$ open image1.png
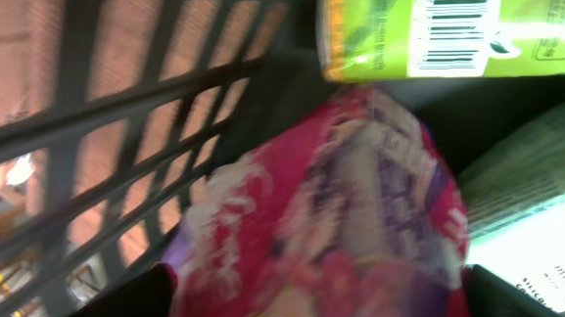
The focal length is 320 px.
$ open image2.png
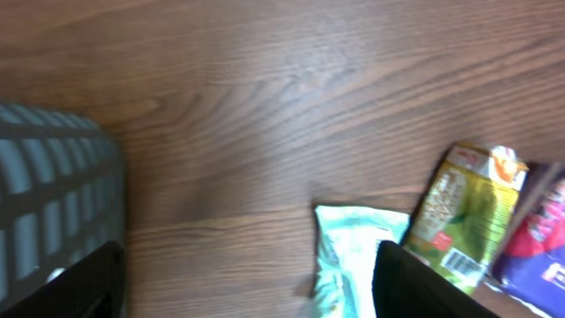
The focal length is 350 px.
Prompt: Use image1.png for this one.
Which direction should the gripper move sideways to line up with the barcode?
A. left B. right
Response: B.

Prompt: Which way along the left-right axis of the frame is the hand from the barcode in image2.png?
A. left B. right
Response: A.

